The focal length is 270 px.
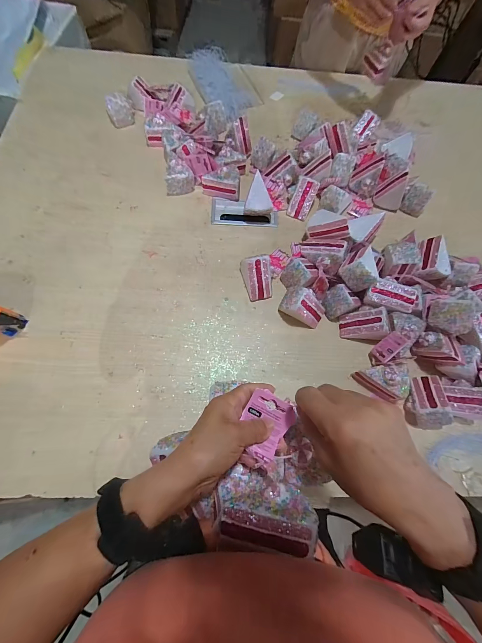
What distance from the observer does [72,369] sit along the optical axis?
1.702 ft

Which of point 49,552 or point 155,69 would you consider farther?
point 155,69

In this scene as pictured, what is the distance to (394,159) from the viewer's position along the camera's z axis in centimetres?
71.9

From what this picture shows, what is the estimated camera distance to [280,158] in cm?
70.0

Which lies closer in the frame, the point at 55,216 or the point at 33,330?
the point at 33,330

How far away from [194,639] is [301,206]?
72.0cm

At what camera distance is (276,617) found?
0.598 ft

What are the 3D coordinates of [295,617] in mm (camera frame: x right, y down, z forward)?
(37, 202, 182)

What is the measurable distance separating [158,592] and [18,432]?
44.0 centimetres

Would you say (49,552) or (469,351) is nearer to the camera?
(49,552)

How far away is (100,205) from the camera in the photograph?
2.174 ft

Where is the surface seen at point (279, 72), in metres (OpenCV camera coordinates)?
(0.134, -0.859, 0.923)

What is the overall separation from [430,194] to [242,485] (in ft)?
2.608

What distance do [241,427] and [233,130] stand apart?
730 mm

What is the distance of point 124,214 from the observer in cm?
65.7

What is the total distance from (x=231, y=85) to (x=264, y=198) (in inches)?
21.60

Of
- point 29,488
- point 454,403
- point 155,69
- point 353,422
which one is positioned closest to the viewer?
point 353,422

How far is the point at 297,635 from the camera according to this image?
0.175 m

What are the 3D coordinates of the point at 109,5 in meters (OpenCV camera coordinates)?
(-0.888, -2.125, 1.797)

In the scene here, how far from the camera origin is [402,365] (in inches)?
20.25

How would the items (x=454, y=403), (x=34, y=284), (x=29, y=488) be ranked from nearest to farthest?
(x=29, y=488)
(x=454, y=403)
(x=34, y=284)

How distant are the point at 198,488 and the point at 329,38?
1.336 m

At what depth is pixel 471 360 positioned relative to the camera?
515mm
